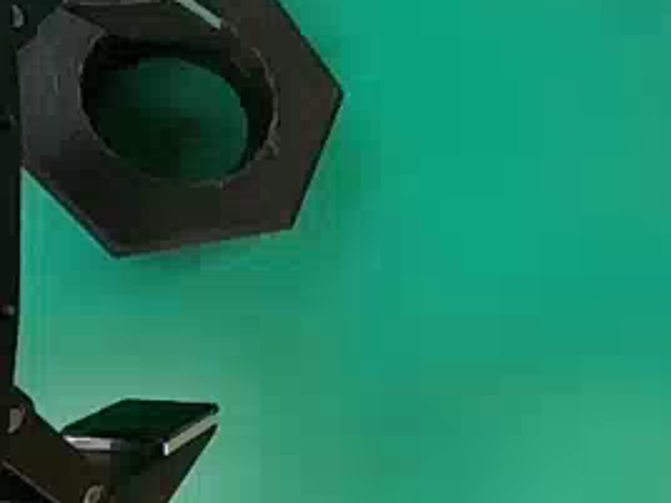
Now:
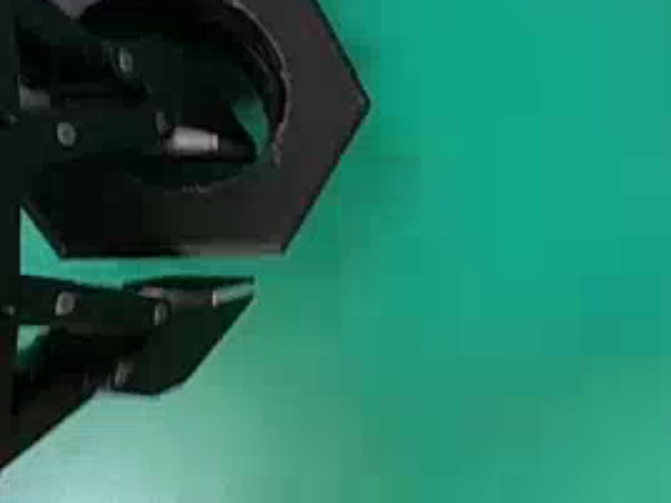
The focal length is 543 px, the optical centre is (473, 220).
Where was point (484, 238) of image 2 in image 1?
[467, 249]
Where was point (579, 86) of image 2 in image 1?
[547, 119]
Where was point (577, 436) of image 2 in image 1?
[542, 419]
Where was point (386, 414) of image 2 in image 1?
[385, 399]
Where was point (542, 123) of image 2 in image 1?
[516, 151]
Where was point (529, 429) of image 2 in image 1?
[503, 412]
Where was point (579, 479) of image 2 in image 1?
[544, 455]
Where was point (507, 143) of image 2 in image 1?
[487, 168]
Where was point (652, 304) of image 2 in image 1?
[606, 305]
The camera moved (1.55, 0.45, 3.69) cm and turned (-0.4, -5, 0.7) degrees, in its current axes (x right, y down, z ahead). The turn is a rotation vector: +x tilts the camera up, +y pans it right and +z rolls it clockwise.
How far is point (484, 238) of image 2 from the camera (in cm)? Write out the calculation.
Same point in image 1: (467, 249)
Lens distortion: small
Without the rotation = (467, 249) rotated by (0.4, 5, -0.7) degrees = (515, 245)
Shift in x = 515 − 484 = 31 px
Pixels from centre = 515 − 473 = 42 px
Depth = (focal length × move right − pixels from centre × move ahead) ÷ shift = (543 × 1.55 − 42 × 3.69) ÷ 31 = (841.65 − 154.98) ÷ 31 = 686.67 ÷ 31 = 22.2 cm
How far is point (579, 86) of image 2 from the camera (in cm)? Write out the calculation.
Same point in image 1: (547, 119)
Lens distortion: small
Without the rotation = (547, 119) rotated by (0.4, 5, -0.7) degrees = (595, 112)
Shift in y = 112 − 86 = 26 px
Pixels from centre = 112 − 220 = -108 px
Depth = (focal length × move down − pixels from centre × move ahead) ÷ shift = (543 × 0.45 − (-108) × 3.69) ÷ 26 = (244.35 − (-398.52)) ÷ 26 = 642.87 ÷ 26 = 24.7 cm
